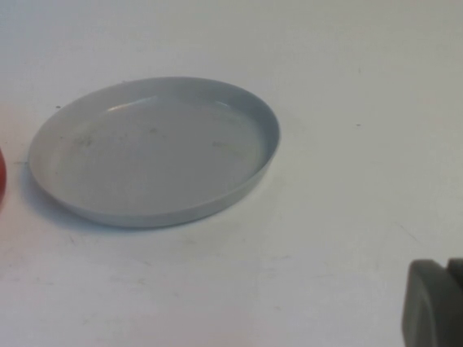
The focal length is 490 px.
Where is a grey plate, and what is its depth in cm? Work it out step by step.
Pixel: (165, 151)
Edges: (30, 168), (279, 137)
Apparent size = sqrt((279 - 30)^2 + (168 - 137)^2) = 251 px
Real size: about 18.7 cm
Distance from the camera = focal length * real size / apparent size = 490 * 18.7 / 251 = 36.5 cm
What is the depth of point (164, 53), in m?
0.533
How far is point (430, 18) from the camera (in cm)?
60.0
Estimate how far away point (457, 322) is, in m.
0.086
